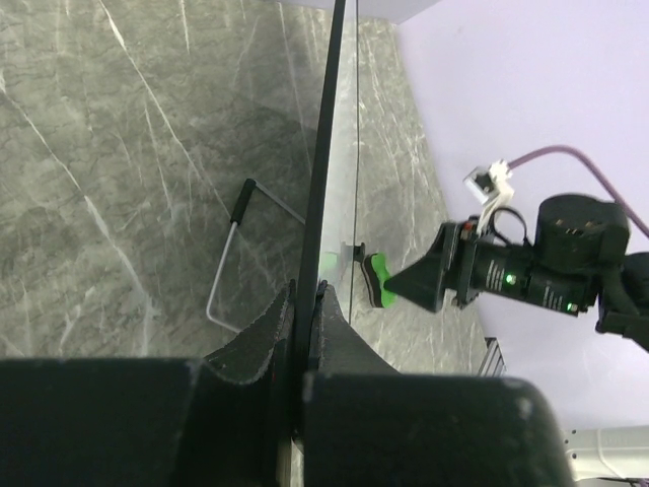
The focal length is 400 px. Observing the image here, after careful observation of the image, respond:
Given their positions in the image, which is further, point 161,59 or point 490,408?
point 161,59

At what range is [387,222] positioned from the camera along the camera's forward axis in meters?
0.611

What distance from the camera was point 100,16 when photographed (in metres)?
0.312

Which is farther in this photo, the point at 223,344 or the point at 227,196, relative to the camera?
the point at 227,196

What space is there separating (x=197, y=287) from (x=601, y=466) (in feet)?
1.870

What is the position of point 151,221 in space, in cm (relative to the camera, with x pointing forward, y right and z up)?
(32.0, -13.9, 2.0)

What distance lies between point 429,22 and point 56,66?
2.219ft

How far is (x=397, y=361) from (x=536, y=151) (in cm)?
47.3

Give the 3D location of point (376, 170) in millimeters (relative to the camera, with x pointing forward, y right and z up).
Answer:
(610, 82, 115)

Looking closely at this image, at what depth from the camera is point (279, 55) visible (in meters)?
0.474

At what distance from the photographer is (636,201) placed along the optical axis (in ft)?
2.212

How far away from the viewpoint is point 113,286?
290 millimetres

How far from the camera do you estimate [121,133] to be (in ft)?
1.021

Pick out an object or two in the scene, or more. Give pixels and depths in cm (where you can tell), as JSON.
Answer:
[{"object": "eraser", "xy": [377, 278], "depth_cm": 53.1}, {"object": "wire stand", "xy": [240, 204]}, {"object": "whiteboard", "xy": [325, 151], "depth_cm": 14.7}]

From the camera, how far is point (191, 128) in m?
0.363

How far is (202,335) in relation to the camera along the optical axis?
0.341m

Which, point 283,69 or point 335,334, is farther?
point 283,69

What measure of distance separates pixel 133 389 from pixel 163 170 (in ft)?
1.101
